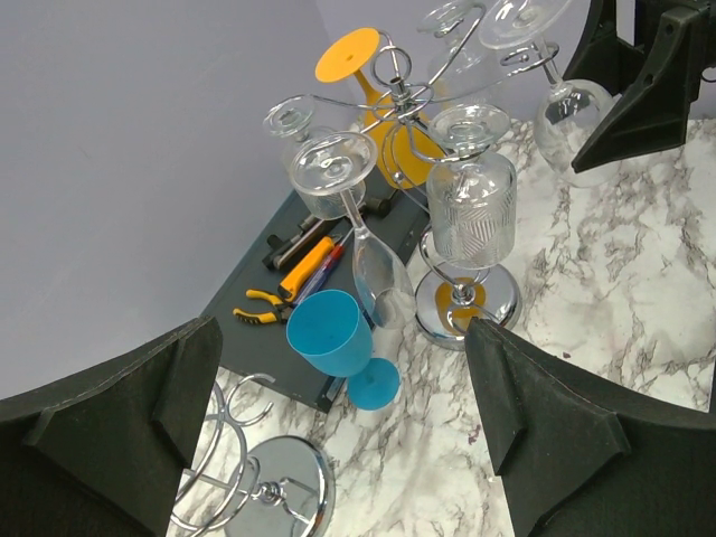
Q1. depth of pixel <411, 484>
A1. Its depth is about 49.6 centimetres.

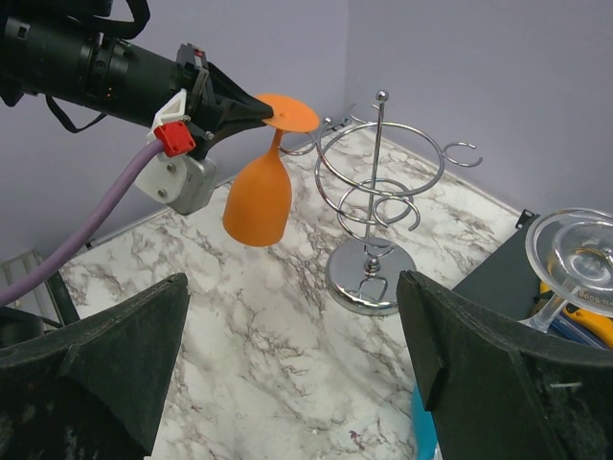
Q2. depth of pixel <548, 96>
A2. Its depth is about 57.9 centimetres.

